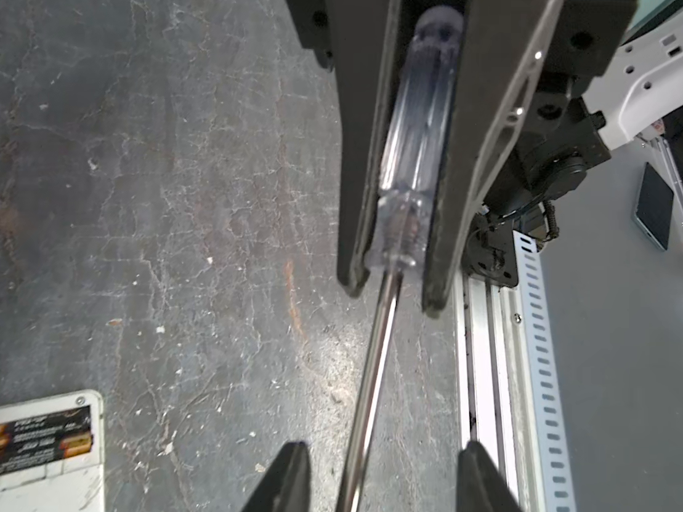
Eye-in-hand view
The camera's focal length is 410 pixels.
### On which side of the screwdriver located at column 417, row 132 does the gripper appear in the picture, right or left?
left

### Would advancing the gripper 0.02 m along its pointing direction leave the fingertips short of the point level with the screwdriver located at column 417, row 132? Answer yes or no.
Yes.

